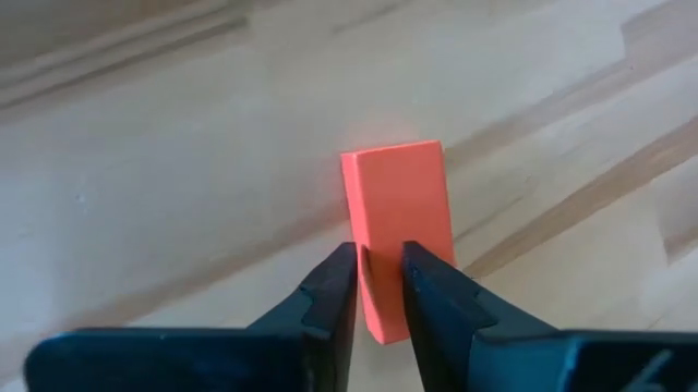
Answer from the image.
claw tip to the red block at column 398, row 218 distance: 1.7 cm.
